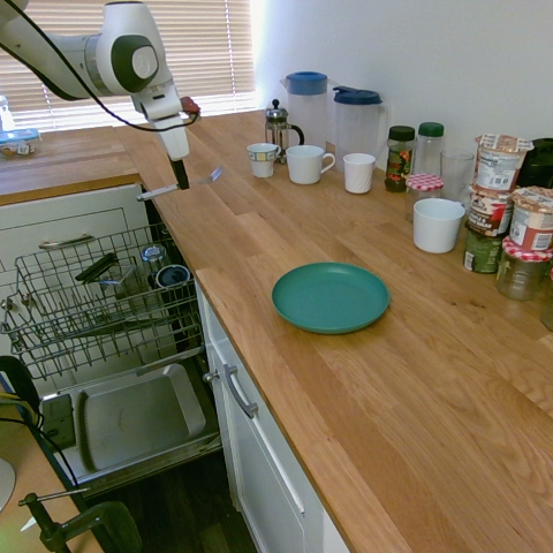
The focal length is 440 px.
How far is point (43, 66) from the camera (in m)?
0.701
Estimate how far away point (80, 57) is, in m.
0.700
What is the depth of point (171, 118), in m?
0.812
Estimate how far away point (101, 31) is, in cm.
70.9
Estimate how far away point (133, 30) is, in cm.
73.4
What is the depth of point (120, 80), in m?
0.709
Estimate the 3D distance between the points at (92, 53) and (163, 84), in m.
0.140
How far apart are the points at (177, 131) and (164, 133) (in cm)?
2.5
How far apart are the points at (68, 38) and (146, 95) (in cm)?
14.1
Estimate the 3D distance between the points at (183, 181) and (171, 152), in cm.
13.6
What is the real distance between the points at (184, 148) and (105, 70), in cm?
18.1
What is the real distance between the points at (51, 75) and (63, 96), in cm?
4.2
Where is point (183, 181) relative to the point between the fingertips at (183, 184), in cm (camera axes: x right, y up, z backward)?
0.5, 0.4, 1.5
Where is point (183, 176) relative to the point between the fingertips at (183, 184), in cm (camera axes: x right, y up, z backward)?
0.7, 1.3, 2.3
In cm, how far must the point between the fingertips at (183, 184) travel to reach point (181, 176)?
2.8
